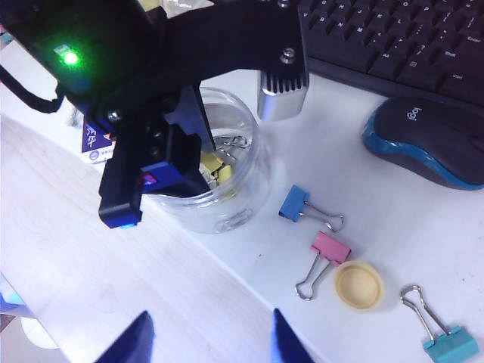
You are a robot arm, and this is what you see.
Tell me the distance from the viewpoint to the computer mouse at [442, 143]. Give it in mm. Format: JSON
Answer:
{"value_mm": 240}
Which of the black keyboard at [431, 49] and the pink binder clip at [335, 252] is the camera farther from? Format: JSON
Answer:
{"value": "black keyboard"}
